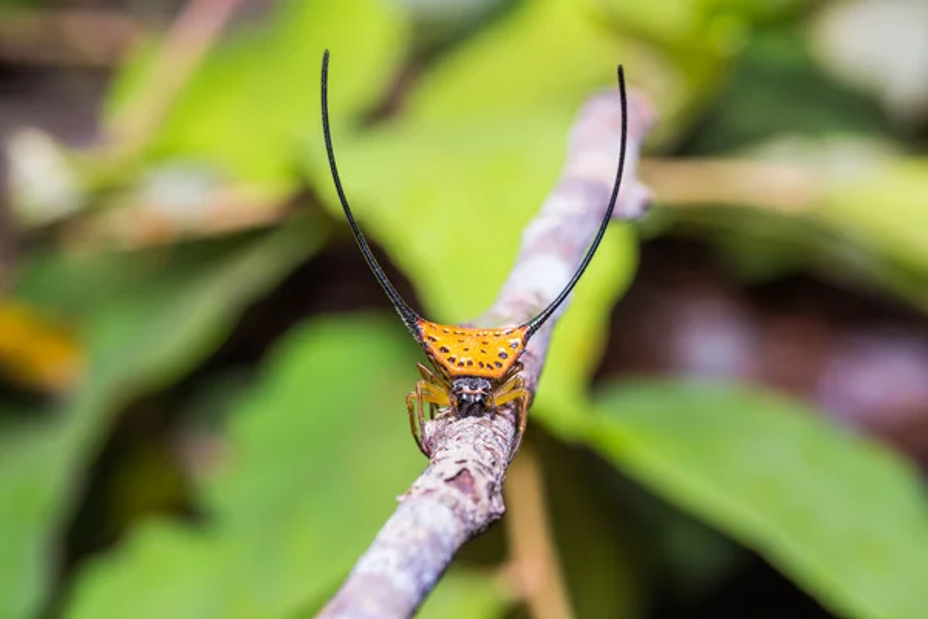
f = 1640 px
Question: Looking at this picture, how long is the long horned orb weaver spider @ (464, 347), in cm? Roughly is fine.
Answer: 3 cm.

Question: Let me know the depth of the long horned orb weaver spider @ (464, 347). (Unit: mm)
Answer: 124 mm.

